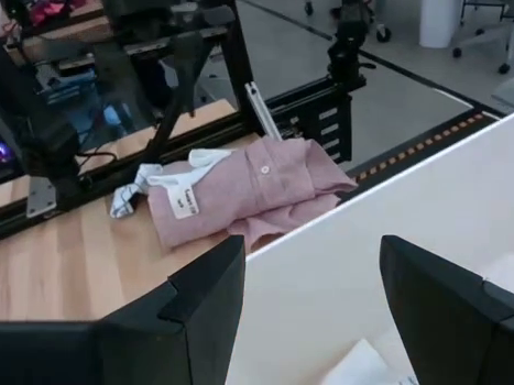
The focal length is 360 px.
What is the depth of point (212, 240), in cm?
53.9
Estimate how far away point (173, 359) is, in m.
0.053
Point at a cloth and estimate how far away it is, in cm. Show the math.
Position in the image: (261, 193)
Edges: (158, 235), (331, 160)
Span in pixels = √((331 − 158)² + (235 − 160)²) = 189 px
True span ≈ 29.5 cm
Distance = focal length × true span / span in pixels = 360 × 29.5 / 189 = 56.2 cm
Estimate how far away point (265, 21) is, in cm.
358.2
